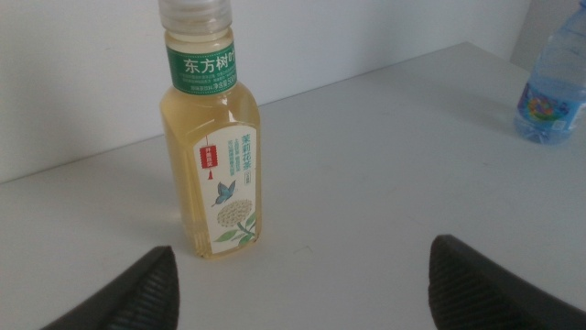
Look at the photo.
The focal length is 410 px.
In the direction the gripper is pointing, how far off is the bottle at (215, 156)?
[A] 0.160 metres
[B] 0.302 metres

[A] 0.160 metres

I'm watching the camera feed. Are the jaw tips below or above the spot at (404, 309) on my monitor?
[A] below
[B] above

[B] above

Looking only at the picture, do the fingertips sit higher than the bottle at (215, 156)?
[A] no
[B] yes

[A] no

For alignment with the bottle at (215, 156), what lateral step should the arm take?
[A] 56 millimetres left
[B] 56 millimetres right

[A] 56 millimetres left

